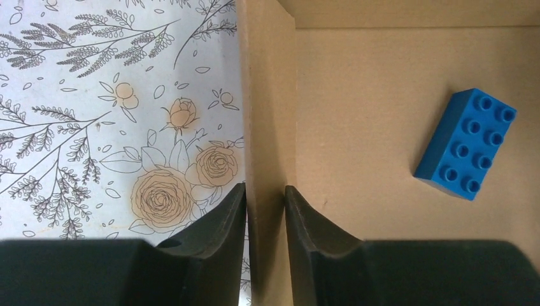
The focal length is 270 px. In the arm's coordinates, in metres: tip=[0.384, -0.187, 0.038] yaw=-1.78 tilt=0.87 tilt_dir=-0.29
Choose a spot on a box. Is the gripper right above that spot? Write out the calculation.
Box: pixel (356, 65)
Going straight down, the gripper lands at: (267, 190)
Gap right in the picture ≈ 0.062 m
Gap up in the picture ≈ 0.079 m
Picture right, in the arm's axes = (cos(yaw), sin(yaw)) = (cos(-1.78), sin(-1.78)) = (-0.208, -0.978)
Picture up, in the arm's axes = (-sin(yaw), cos(yaw)) = (0.978, -0.208)
Move = gap right × picture right + gap up × picture up = 0.062 × (-0.208, -0.978) + 0.079 × (0.978, -0.208) = (0.064, -0.077) m
Target = tip + move = (0.384, -0.187) + (0.064, -0.077) = (0.448, -0.264) m
Distance to move = √(0.064² + (-0.077)²) = 0.100 m
Lined up (within 0.02 m)? 0.100 ≥ 0.02, so no
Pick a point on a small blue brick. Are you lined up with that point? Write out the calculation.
Small blue brick: pixel (467, 138)
Going straight down, the gripper lands at: (267, 190)
Gap right in the picture ≈ 0.128 m
Gap up in the picture ≈ 0.030 m
Picture right, in the arm's axes = (cos(yaw), sin(yaw)) = (cos(-1.78), sin(-1.78)) = (-0.208, -0.978)
Picture up, in the arm's axes = (-sin(yaw), cos(yaw)) = (0.978, -0.208)
Move = gap right × picture right + gap up × picture up = 0.128 × (-0.208, -0.978) + 0.030 × (0.978, -0.208) = (0.003, -0.131) m
Target = tip + move = (0.384, -0.187) + (0.003, -0.131) = (0.387, -0.318) m
Distance to move = √(0.003² + (-0.131)²) = 0.131 m
Lined up (within 0.02 m)? 0.131 ≥ 0.02, so no
